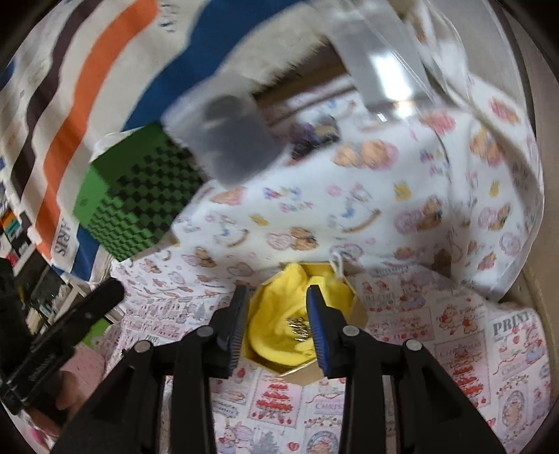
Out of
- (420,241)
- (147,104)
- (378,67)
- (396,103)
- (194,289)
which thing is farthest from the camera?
(194,289)

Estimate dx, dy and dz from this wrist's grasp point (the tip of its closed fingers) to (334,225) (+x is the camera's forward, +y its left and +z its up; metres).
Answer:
(0.052, -0.048, 0.045)

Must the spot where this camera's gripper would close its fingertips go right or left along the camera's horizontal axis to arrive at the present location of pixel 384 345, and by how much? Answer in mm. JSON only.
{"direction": "right", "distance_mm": 42}

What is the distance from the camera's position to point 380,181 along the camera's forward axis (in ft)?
0.474

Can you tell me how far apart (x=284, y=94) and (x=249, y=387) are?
13.38 inches

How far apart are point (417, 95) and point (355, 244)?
0.156m

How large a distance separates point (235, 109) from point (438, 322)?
10.39 inches

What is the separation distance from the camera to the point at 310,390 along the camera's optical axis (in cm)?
15.4

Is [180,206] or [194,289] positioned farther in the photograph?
[194,289]

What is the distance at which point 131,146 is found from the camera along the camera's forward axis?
0.208 metres

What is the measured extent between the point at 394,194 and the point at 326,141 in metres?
0.070

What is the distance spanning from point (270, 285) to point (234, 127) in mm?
167

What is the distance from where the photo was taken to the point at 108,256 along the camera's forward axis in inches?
14.46

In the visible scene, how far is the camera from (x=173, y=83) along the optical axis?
201mm

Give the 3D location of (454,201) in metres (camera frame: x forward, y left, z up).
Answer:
(0.125, -0.139, 0.027)

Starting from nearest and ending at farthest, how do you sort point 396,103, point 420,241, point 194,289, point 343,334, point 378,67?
point 343,334
point 378,67
point 396,103
point 420,241
point 194,289

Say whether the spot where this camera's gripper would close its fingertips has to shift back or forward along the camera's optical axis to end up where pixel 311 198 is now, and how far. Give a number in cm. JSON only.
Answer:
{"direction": "forward", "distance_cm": 3.9}

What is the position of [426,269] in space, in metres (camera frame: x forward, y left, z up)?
(0.186, -0.158, -0.036)

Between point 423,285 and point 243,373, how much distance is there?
0.214 metres

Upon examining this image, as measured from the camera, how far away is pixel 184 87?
0.208 metres

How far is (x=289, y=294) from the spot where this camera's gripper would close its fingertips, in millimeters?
107

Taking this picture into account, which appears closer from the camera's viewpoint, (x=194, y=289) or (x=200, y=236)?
(x=200, y=236)

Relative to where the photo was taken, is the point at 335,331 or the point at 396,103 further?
the point at 396,103

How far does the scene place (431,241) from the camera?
0.174 meters

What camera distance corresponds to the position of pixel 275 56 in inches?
6.02

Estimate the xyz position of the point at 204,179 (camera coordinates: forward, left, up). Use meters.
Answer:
(0.312, 0.114, 0.087)

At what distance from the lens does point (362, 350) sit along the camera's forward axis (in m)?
0.066
